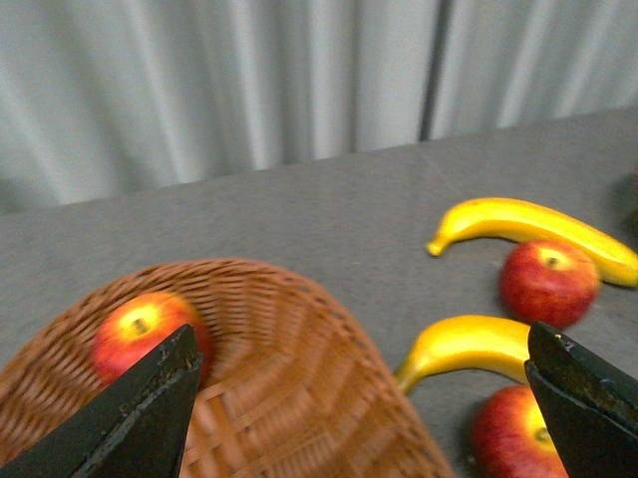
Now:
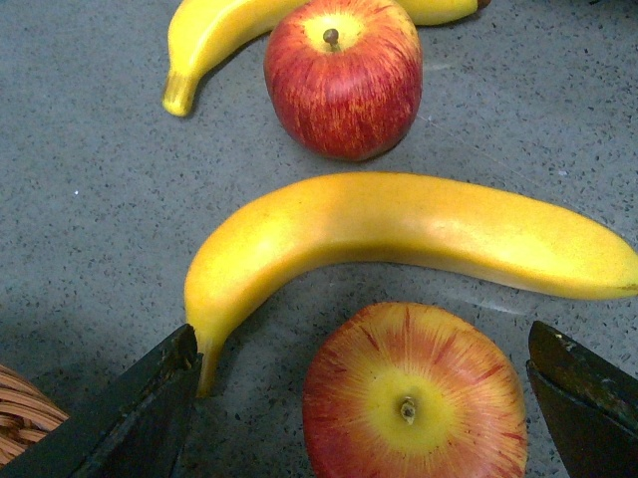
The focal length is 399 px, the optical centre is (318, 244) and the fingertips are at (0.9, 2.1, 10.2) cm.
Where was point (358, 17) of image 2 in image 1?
[571, 259]
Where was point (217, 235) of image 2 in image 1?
[449, 321]
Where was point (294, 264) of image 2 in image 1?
[484, 359]
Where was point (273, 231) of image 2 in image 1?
[483, 334]
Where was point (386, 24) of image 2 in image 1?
[585, 269]
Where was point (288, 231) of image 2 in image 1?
[492, 339]
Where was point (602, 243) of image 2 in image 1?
out of view
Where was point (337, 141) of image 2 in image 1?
[533, 310]
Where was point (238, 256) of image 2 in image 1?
[458, 336]
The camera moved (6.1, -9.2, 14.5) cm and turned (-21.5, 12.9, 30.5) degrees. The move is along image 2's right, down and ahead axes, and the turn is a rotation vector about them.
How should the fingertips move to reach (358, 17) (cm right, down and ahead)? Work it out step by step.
Same point in image 1: (571, 259)
Lens distortion: small
Without the rotation = (571, 259) rotated by (21.5, -12.9, -30.5) degrees = (417, 5)
Shift in x = 417 − 358 = 59 px
Pixels from centre = 417 − 318 = 99 px
Depth = (focal length × move right − pixels from centre × move ahead) / shift = (399 × 6.1 − 99 × 14.5) / 59 = (2433.9 − 1435.5) / 59 = 998.4 / 59 = 16.9 cm
Right of the camera = (x − centre x) × depth / focal length = (358 − 318) × 16.9 / 399 = 1.7 cm
Down from the camera = (y − centre y) × depth / focal length = (17 − 244) × 16.9 / 399 = -9.6 cm
Offset = (right, down, depth) − fingertips = (1.7, -9.6, 16.9) − (0.9, 2.1, 10.2) = (0.8, -11.7, 6.7) cm
Between the fingers? no
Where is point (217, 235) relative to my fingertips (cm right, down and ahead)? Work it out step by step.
Same point in image 1: (449, 321)
Lens distortion: small
Without the rotation = (449, 321) rotated by (21.5, -12.9, -30.5) degrees = (341, 123)
Shift in x = 341 − 217 = 124 px
Pixels from centre = 341 − 318 = 23 px
Depth = (focal length × move right − pixels from centre × move ahead) / shift = (399 × 6.1 − 23 × 14.5) / 124 = (2433.9 − 333.5) / 124 = 2100.4 / 124 = 16.9 cm
Right of the camera = (x − centre x) × depth / focal length = (217 − 318) × 16.9 / 399 = -4.3 cm
Down from the camera = (y − centre y) × depth / focal length = (235 − 244) × 16.9 / 399 = -0.4 cm
Offset = (right, down, depth) − fingertips = (-4.3, -0.4, 16.9) − (0.9, 2.1, 10.2) = (-5.2, -2.5, 6.7) cm
Between the fingers? no
